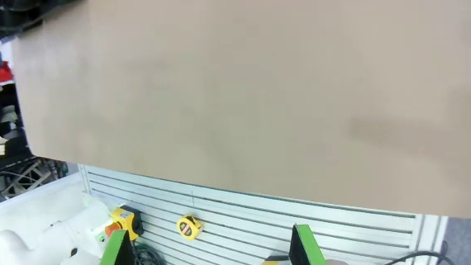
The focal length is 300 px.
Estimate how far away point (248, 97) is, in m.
0.381
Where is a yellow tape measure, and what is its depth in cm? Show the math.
Location: (188, 227)
Edge pixels: (181, 218), (196, 234)
Size in the image = sqrt((196 - 181)^2 + (234 - 218)^2) = 22 px
Physical size ≈ 5.4 cm
Depth = focal length * physical size / size in the image = 300 * 5.4 / 22 = 73.6 cm
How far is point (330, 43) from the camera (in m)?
0.298
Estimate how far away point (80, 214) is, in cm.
89.3
